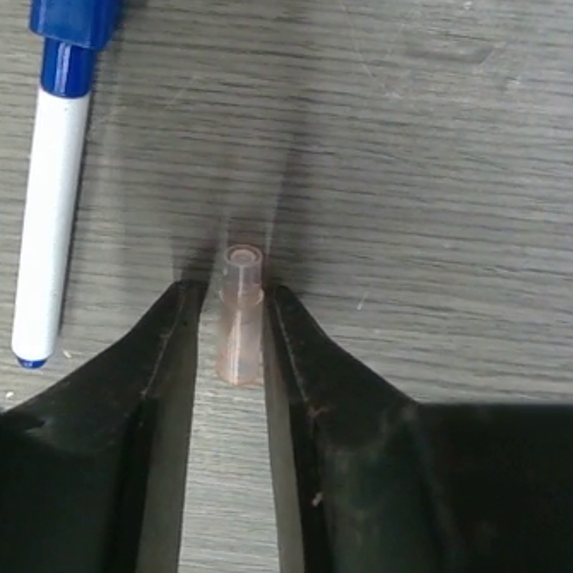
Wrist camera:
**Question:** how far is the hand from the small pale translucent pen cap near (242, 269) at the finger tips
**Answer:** The small pale translucent pen cap near (242, 269) sits 8 mm from the gripper's fingertips.

